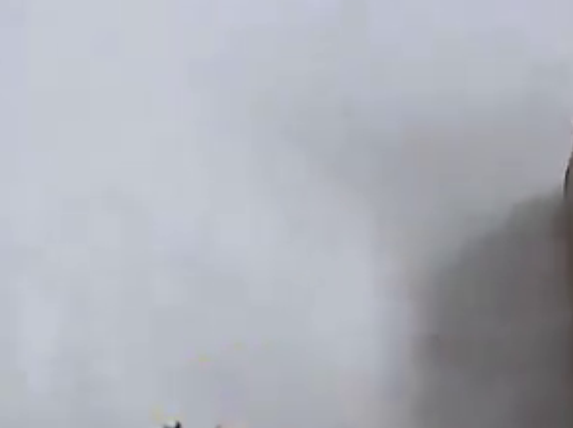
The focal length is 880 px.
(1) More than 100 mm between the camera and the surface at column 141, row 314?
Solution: yes
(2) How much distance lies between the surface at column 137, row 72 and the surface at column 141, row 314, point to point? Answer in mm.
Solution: The distance is about 74 mm.
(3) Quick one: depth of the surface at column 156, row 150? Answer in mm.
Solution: 225 mm from the camera.
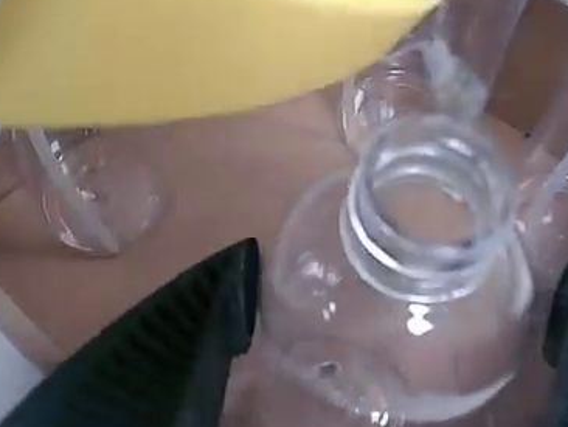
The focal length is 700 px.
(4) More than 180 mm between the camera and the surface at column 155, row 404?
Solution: no
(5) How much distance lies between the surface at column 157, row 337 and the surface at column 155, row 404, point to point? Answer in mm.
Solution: The distance is about 14 mm.
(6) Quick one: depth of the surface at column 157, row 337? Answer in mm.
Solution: 106 mm from the camera.
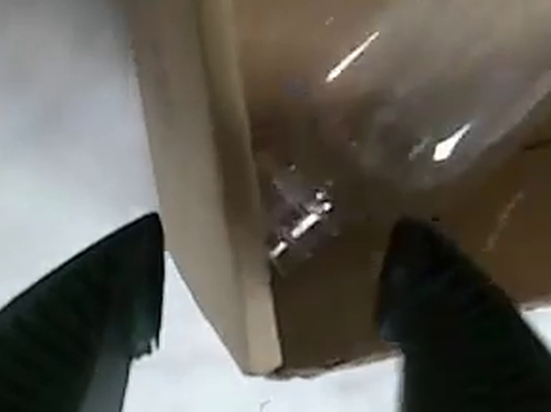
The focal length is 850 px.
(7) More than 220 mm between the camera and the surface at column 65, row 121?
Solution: no
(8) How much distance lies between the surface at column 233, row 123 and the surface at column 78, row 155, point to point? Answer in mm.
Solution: The distance is about 53 mm.
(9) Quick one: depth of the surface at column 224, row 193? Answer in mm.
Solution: 121 mm from the camera.
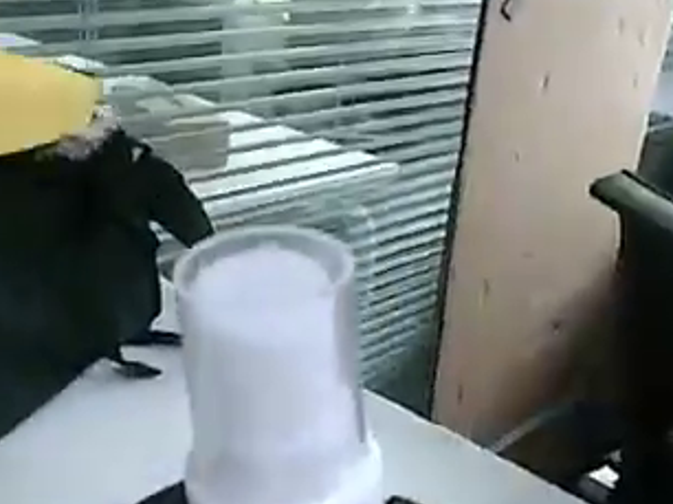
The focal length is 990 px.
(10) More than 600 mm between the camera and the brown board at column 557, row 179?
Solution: yes
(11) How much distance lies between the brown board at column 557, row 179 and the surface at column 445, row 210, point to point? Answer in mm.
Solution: The distance is about 160 mm.
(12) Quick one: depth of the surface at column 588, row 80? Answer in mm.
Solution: 1222 mm from the camera.
